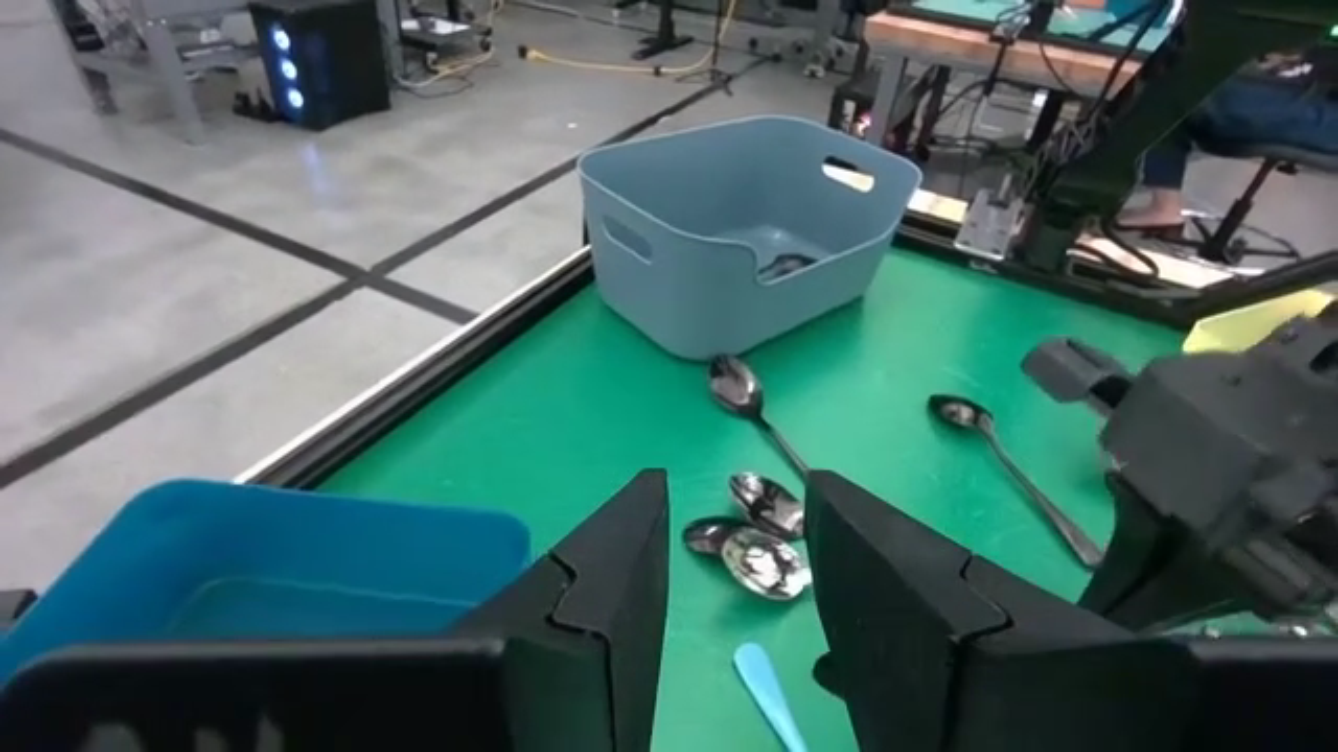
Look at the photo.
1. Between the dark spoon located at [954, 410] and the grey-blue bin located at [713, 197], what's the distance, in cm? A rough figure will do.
Around 30 centimeters
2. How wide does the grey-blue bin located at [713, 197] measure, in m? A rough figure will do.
Around 0.28 meters
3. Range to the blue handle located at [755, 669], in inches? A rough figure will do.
Around 13 inches
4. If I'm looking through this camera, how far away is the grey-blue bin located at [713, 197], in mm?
Around 652 millimeters
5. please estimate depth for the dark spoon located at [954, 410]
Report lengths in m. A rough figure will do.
Around 0.50 meters
